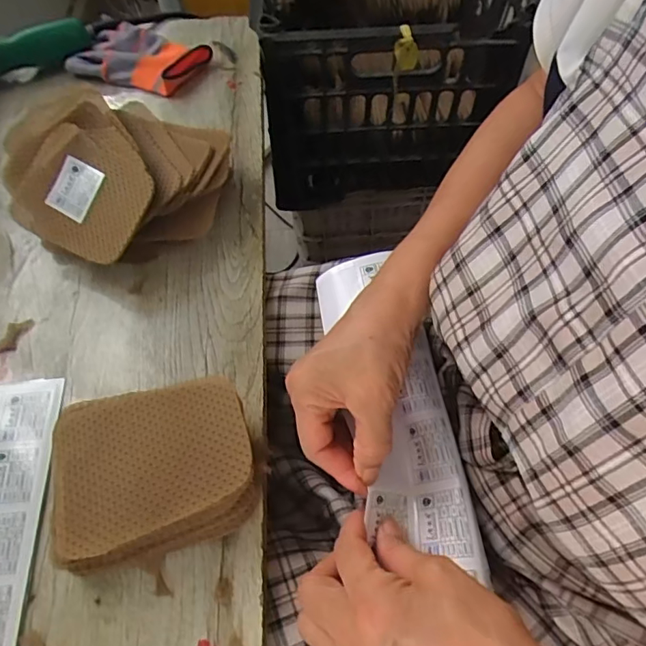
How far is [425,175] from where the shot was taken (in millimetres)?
754

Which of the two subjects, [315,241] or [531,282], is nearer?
[531,282]

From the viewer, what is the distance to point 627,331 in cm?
17.3

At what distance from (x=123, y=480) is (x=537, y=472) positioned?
0.24m

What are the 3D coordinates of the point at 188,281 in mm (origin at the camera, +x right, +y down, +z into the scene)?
(-118, -36, 445)

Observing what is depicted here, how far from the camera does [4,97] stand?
610 millimetres

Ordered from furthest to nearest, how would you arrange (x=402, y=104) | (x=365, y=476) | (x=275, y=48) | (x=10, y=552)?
(x=402, y=104) > (x=275, y=48) > (x=10, y=552) > (x=365, y=476)

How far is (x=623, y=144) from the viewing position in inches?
7.84

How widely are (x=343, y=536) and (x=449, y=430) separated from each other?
97mm

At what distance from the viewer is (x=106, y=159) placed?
0.42m

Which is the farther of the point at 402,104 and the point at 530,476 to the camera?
the point at 402,104

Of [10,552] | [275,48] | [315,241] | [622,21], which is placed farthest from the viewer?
[315,241]

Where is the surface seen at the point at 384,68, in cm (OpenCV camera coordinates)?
(7.3, -30.0, 59.9)

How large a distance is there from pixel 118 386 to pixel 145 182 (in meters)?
0.16

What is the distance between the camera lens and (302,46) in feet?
1.80

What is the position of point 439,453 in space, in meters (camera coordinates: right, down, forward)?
(0.073, 0.083, 0.320)

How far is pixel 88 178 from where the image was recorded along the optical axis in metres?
0.42

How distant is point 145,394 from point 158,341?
72 mm

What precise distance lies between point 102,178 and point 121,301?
0.10 m

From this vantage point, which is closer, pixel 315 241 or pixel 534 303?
pixel 534 303

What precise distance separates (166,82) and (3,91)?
223 mm

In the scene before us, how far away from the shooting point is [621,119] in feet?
0.67

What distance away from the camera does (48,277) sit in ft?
1.49
